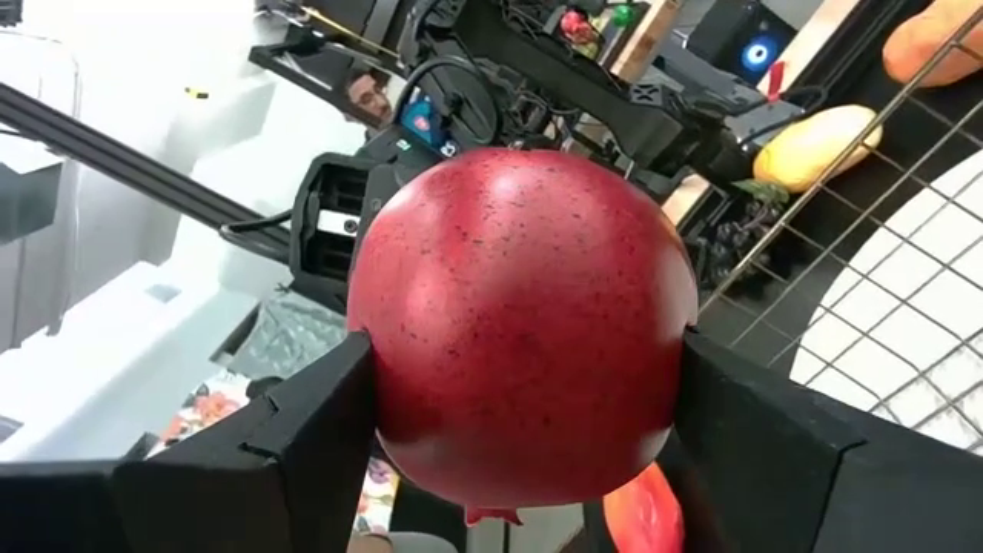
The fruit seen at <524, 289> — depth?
8.5 cm

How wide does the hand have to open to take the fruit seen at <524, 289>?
6.4 cm

